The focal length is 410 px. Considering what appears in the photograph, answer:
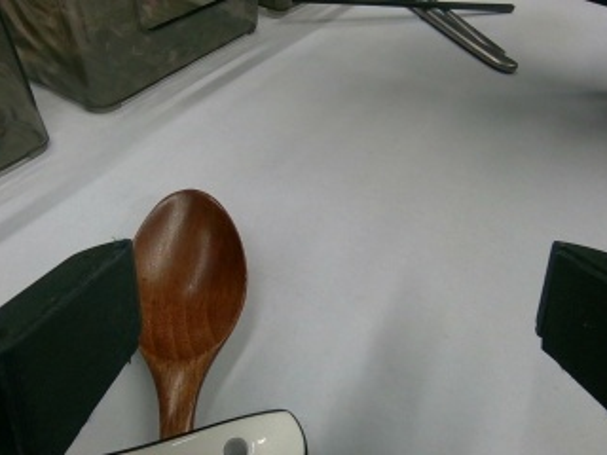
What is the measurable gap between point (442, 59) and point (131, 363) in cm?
29.9

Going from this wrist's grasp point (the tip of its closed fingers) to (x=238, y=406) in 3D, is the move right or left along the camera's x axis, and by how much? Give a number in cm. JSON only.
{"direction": "left", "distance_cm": 3.0}

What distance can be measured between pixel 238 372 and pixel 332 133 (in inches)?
5.66

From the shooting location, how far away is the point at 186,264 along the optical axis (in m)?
0.145

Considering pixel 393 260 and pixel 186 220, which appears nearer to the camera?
pixel 186 220

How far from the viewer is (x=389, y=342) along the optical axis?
151 mm

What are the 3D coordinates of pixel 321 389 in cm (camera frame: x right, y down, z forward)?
(0.6, 5.3, 13.6)

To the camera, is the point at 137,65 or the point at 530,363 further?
the point at 137,65

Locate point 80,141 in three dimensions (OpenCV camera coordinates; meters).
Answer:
(-0.108, -0.042, 0.198)

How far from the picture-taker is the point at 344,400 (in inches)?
5.28

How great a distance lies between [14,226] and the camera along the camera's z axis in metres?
0.161

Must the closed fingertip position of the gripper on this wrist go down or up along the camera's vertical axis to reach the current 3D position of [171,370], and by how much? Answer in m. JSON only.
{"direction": "down", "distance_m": 0.035}

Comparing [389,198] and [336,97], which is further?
[336,97]

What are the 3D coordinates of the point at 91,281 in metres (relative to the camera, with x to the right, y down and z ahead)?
(-0.035, 0.009, 0.067)

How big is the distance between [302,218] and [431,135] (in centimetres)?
10.9

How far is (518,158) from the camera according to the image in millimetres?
241

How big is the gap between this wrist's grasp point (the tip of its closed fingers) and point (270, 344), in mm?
49

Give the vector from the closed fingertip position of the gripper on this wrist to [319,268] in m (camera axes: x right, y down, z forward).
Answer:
(-0.003, 0.009, 0.055)

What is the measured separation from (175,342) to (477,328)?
112 mm

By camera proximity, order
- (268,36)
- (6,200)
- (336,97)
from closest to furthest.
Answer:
(6,200) → (336,97) → (268,36)

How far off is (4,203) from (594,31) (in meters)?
0.505

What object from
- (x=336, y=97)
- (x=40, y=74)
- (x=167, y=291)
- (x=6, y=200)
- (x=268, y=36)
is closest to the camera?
(x=167, y=291)

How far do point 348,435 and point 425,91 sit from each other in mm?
227

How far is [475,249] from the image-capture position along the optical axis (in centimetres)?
18.8

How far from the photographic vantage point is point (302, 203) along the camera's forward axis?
191 millimetres

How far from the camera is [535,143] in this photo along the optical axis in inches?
10.02

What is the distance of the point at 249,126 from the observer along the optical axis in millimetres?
224
